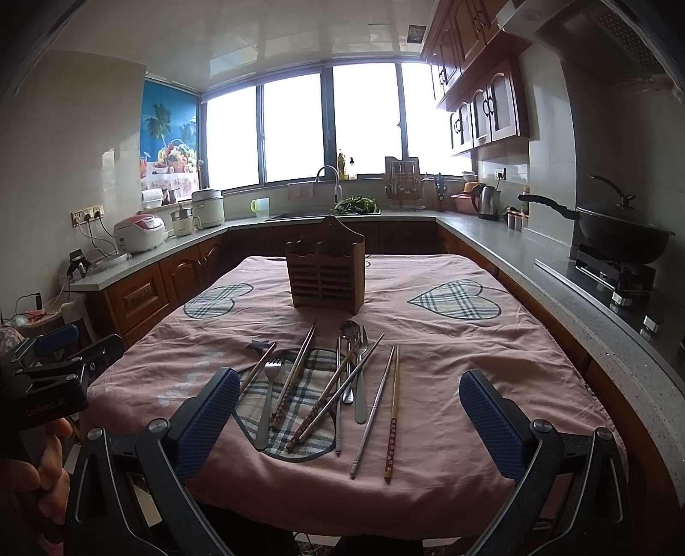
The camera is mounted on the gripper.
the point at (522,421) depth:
2.6 inches
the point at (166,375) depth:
13.2 inches
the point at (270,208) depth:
85.5 inches
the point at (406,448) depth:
9.0 inches
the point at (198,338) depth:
17.1 inches
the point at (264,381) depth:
13.4 inches
